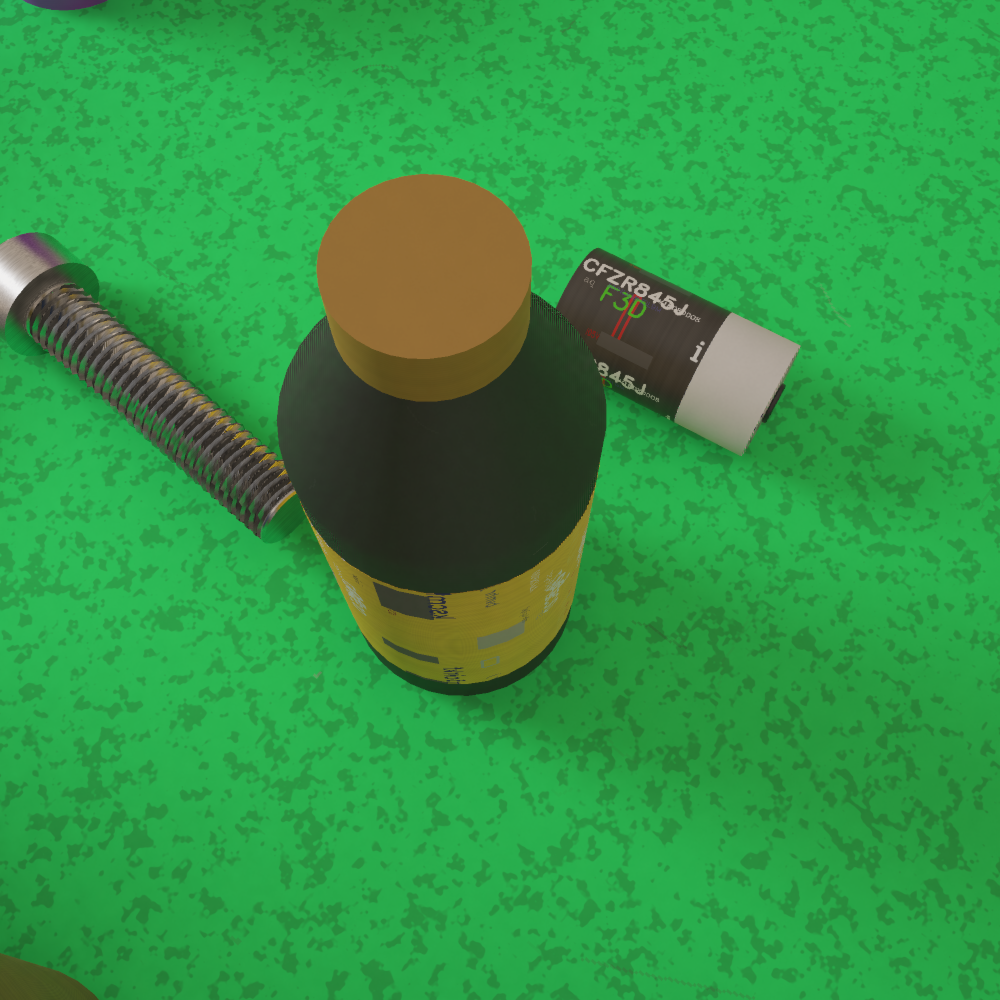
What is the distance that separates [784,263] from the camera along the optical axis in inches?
13.33

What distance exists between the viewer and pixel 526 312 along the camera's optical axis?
162 millimetres

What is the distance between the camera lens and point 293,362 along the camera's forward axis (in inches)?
7.95

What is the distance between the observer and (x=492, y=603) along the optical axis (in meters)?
0.217

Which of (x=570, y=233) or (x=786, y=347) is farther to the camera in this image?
(x=570, y=233)

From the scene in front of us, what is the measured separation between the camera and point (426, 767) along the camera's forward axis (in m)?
0.286

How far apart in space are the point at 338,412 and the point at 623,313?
0.135 m

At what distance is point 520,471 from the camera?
0.602ft

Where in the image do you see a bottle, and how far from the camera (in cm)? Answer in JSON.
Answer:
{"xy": [443, 435], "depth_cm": 17.3}

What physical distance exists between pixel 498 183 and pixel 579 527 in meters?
0.169

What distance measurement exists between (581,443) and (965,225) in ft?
0.688

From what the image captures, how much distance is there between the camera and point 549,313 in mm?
194

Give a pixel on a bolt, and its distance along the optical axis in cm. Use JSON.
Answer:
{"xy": [139, 383], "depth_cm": 29.7}

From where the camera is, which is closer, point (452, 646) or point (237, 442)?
point (452, 646)

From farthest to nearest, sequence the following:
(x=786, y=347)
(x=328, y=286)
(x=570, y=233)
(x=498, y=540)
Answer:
(x=570, y=233) > (x=786, y=347) > (x=498, y=540) > (x=328, y=286)

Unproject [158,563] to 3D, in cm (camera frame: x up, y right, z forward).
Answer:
(-1.7, -9.2, 30.6)

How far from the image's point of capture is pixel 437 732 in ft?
0.949

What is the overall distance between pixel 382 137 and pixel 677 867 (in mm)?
232

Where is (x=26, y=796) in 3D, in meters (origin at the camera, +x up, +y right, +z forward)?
(-0.074, -0.118, 0.284)
